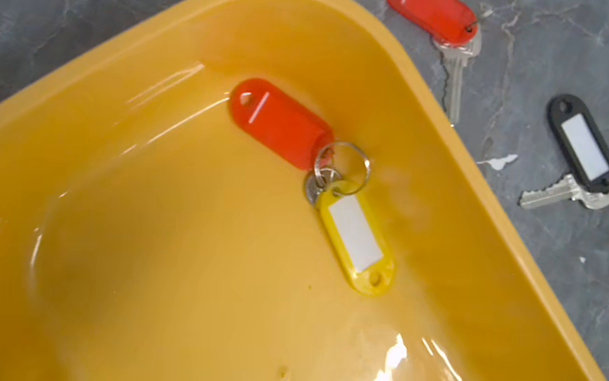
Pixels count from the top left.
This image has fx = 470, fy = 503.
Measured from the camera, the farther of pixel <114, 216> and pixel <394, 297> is pixel <394, 297>.
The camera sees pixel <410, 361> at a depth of 21 cm.
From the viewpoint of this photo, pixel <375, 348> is 21 cm away.
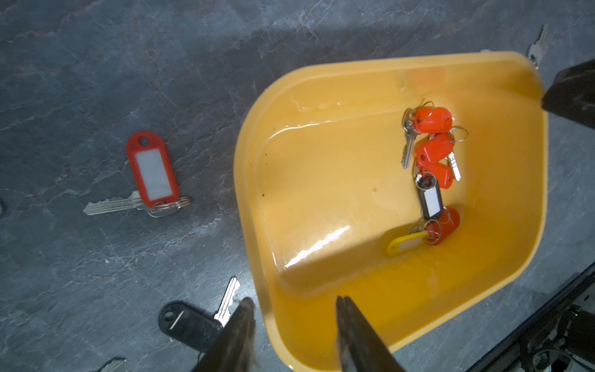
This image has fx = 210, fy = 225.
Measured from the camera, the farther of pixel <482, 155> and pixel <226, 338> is pixel <482, 155>.
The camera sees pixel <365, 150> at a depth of 19 cm.
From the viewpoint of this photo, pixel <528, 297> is 30 cm away.
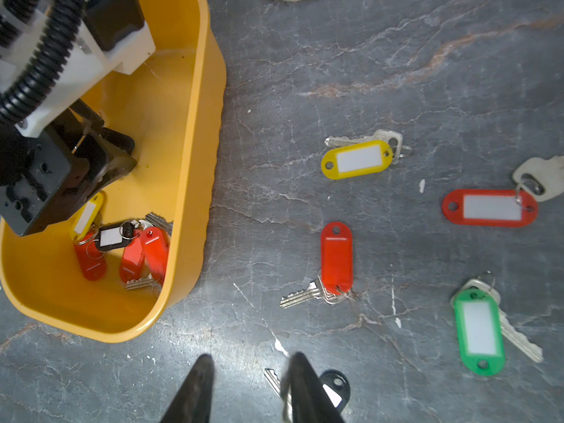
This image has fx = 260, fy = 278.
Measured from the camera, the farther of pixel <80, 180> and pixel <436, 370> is pixel <436, 370>.
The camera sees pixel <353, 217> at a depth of 20 cm.
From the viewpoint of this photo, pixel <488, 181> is 19 cm away.
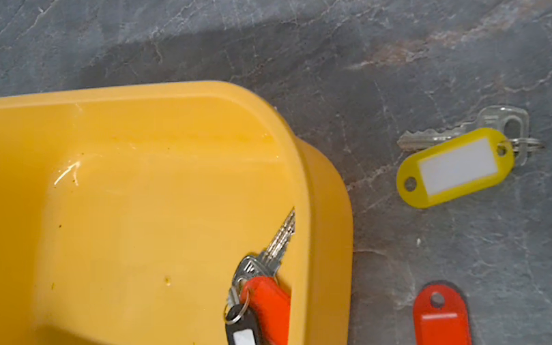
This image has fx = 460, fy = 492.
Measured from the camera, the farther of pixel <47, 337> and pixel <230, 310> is pixel <47, 337>.
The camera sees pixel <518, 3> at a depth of 18 cm.
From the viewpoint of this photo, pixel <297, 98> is 23 cm away.
